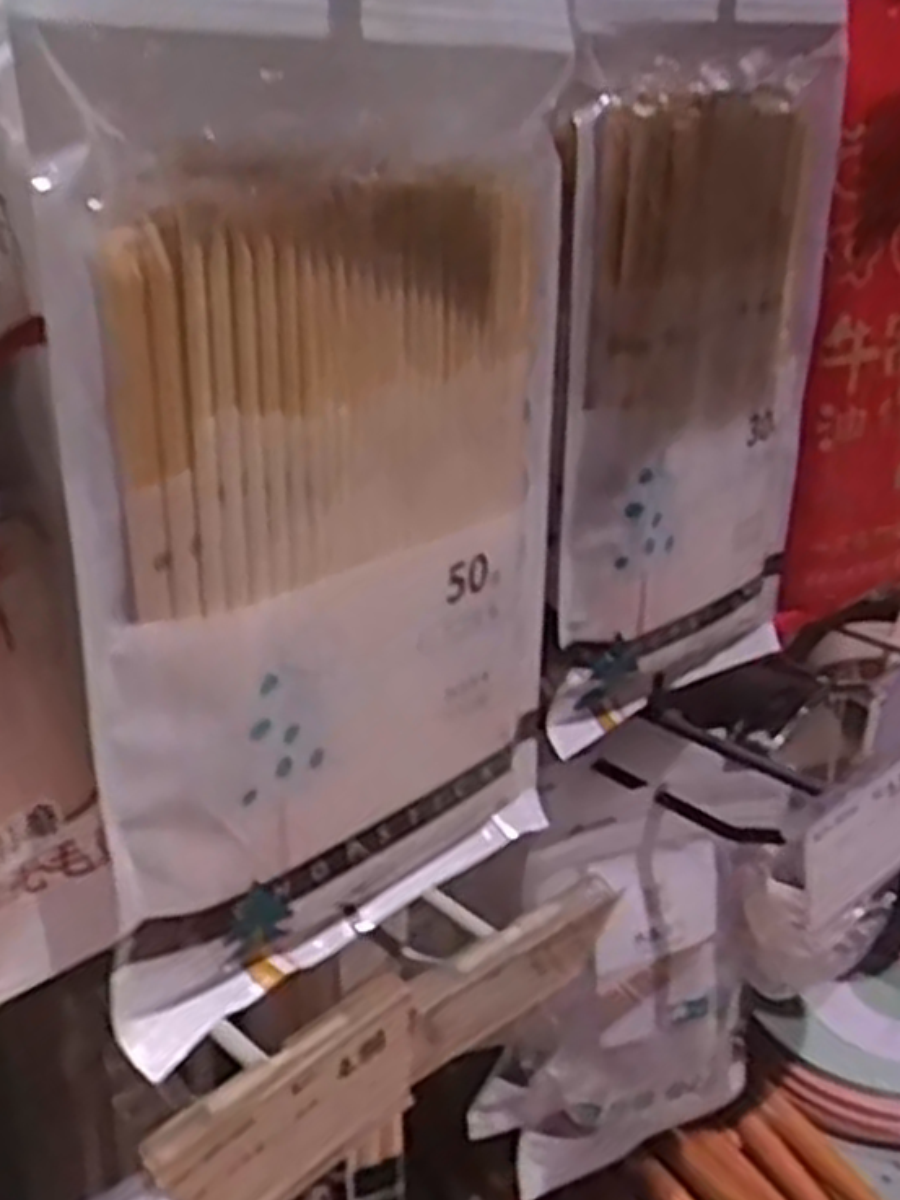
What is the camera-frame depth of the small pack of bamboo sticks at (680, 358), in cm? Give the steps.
Edges: (650, 84), (627, 711)
True size across the line of sight: about 22.9 cm
Size in pixels = sqrt((650 - 627)^2 + (711 - 84)^2) = 627 px
Focal length: about 1180 px
Distance from the camera = focal length * true size / size in pixels = 1180 * 22.9 / 627 = 43.1 cm
